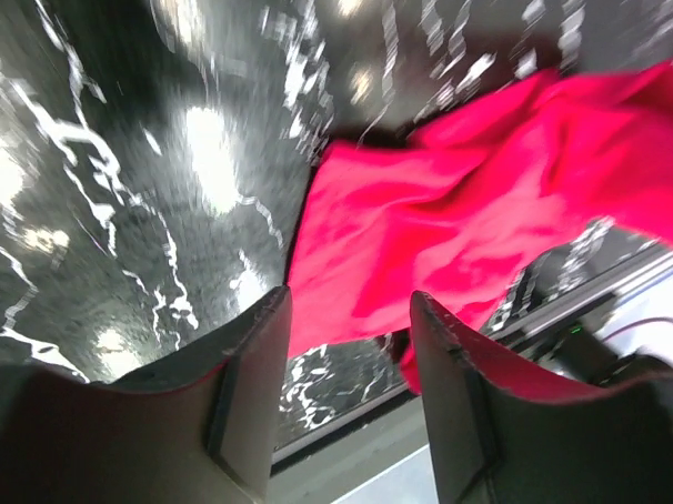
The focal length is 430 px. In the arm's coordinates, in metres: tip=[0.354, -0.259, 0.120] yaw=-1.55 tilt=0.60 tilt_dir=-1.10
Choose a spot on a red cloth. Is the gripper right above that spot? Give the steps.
Red cloth: pixel (502, 181)
Where the gripper would land: (248, 179)
Error right in the picture: about 0.146 m
Error up in the picture: about -0.021 m
Picture right, in the arm's axes = (cos(yaw), sin(yaw)) = (cos(-1.55), sin(-1.55)) = (0.021, -1.000)
Picture up, in the arm's axes = (-sin(yaw), cos(yaw)) = (1.000, 0.021)
Move = error right * picture right + error up * picture up = 0.146 * (0.021, -1.000) + (-0.021) * (1.000, 0.021) = (-0.018, -0.146) m
Goal = tip + move = (0.354, -0.259) + (-0.018, -0.146) = (0.336, -0.405) m
Length of the move = sqrt((-0.018)^2 + (-0.146)^2) = 0.147 m
Lined up (within 0.02 m)? 0.147 >= 0.02, so no
